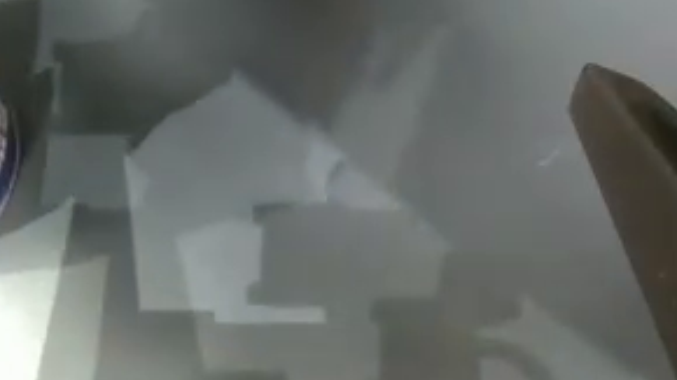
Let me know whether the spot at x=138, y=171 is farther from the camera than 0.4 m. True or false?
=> False.
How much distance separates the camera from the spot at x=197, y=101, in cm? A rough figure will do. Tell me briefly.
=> The spot at x=197, y=101 has a depth from the camera of 21 cm.
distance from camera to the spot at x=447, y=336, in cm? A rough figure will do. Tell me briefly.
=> Relative to the camera, the spot at x=447, y=336 sits at a depth of 20 cm.
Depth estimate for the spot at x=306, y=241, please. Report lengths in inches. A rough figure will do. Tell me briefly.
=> The camera is separated from the spot at x=306, y=241 by 8 in.
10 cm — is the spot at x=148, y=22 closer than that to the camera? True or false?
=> False.
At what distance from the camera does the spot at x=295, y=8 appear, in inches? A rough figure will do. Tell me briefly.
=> In camera coordinates, the spot at x=295, y=8 has a depth of 9 in.
